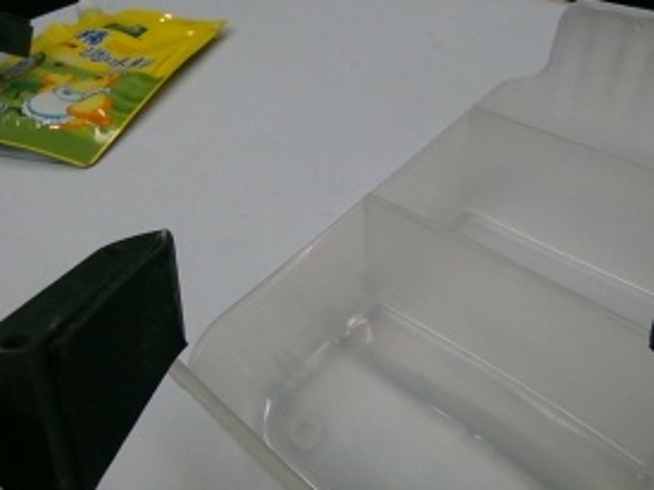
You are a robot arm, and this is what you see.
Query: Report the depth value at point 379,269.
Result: 21.4 cm
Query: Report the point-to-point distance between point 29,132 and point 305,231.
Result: 20.9 cm
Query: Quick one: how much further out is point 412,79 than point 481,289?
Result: 19.0 cm
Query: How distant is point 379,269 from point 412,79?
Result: 20.2 cm
